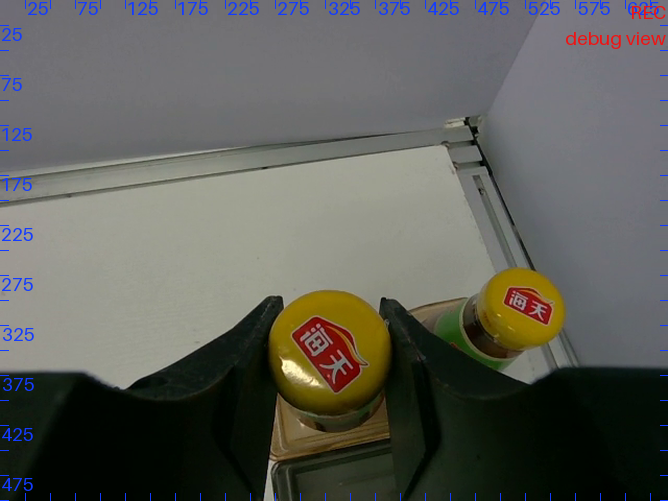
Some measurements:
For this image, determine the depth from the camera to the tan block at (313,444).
24.9 centimeters.
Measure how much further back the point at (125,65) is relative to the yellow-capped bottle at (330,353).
23.4 centimeters.
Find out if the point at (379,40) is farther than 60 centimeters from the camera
No.
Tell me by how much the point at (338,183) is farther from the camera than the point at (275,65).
5.6 centimeters.
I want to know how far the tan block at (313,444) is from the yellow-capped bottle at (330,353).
17.7 centimeters.
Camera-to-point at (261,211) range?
40.0 centimeters.
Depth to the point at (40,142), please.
39.0 centimeters.
